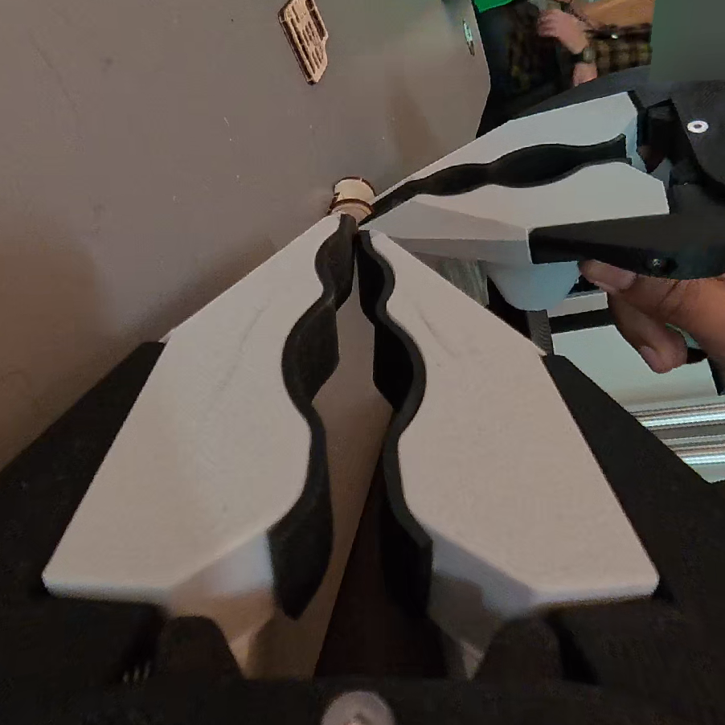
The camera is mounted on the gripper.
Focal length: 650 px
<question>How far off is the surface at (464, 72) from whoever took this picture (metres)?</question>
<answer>0.531 meters</answer>
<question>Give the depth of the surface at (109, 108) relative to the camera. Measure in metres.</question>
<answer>0.139 meters</answer>
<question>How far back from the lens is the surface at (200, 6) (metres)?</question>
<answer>0.176 meters</answer>
